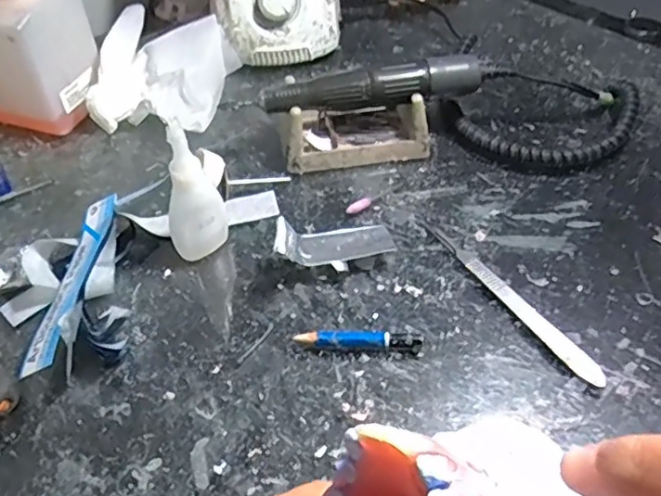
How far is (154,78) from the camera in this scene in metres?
0.466

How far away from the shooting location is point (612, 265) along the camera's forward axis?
0.352 meters

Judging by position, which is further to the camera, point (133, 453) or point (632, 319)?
point (632, 319)

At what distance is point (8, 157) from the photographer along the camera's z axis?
1.443 feet

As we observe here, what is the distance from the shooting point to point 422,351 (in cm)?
31.4

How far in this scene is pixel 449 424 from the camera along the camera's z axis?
0.287 m

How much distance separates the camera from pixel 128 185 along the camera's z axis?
1.359ft

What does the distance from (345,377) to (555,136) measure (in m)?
0.247

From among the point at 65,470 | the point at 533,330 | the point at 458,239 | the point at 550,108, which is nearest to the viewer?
the point at 65,470

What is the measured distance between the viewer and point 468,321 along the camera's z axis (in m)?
0.326

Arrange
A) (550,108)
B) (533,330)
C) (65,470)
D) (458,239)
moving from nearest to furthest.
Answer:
(65,470)
(533,330)
(458,239)
(550,108)

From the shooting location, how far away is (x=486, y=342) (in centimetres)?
31.8

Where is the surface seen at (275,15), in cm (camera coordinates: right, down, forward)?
(-4.4, -18.4, 48.2)

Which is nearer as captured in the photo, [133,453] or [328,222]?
[133,453]

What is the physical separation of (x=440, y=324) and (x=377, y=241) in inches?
2.49

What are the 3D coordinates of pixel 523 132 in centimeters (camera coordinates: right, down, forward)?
(13.8, -8.3, 44.3)

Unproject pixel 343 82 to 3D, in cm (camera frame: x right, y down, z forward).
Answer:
(0.8, -11.0, 40.6)

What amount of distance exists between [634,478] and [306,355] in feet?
0.642

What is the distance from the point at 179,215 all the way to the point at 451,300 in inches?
6.13

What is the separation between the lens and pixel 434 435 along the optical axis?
0.286 m

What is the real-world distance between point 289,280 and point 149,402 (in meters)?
0.100

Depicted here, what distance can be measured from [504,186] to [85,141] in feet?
0.993

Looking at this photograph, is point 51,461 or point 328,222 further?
point 328,222
